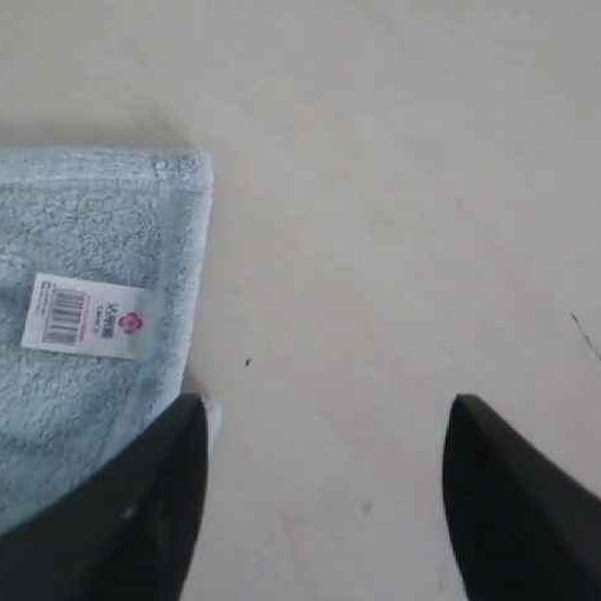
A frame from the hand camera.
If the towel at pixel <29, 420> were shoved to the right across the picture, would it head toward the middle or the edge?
the middle
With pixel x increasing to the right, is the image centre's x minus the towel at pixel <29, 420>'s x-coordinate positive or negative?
positive
